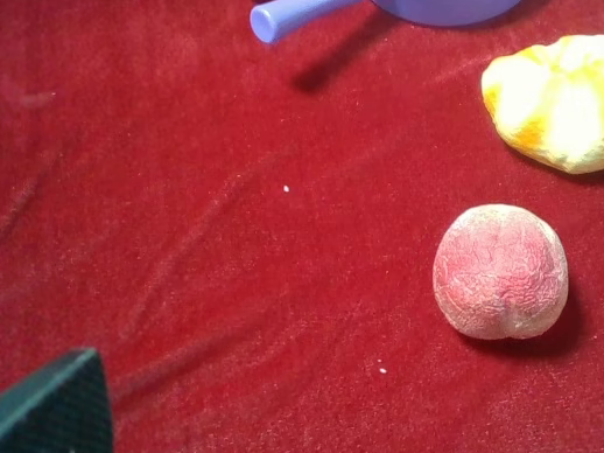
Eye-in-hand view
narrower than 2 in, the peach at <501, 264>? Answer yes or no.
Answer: No
